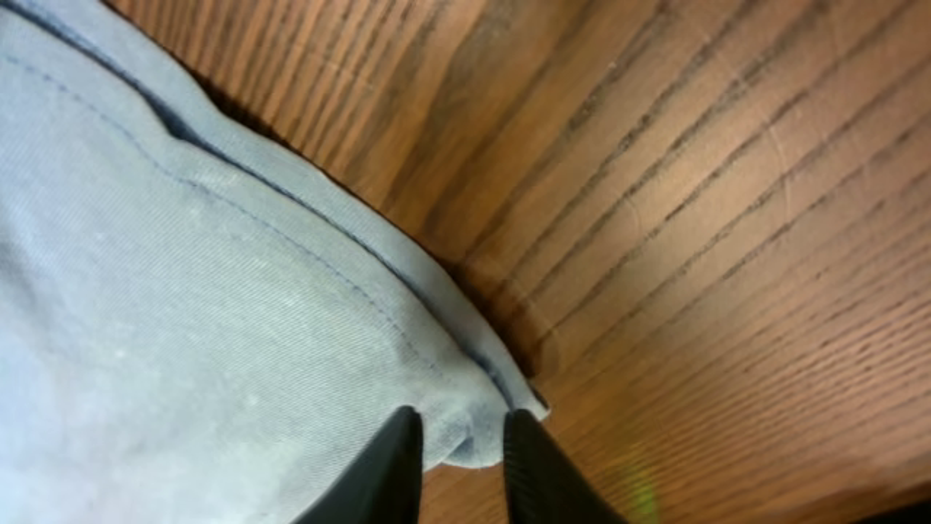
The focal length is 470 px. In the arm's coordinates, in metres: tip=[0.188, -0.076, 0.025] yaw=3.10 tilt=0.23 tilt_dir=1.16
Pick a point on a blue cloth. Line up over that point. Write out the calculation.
Blue cloth: at (230, 319)
Going straight down, the gripper lands at: (472, 320)
Offset right in the image ≈ -0.068 m
Offset up in the image ≈ -0.008 m
Image right, in the arm's axes = (cos(yaw), sin(yaw)) = (cos(3.10), sin(3.10)) = (-0.999, 0.042)
Image up, in the arm's axes = (-sin(yaw), cos(yaw)) = (-0.042, -0.999)
Move = offset right × image right + offset up × image up = -0.068 × (-0.999, 0.042) + (-0.008) × (-0.042, -0.999) = (0.068, 0.005) m
Goal = tip + move = (0.188, -0.076) + (0.068, 0.005) = (0.256, -0.071) m
Distance to move = √(0.068² + 0.005²) = 0.068 m
Lined up before the move (within 0.02 m)? 0.068 ≥ 0.02, so no
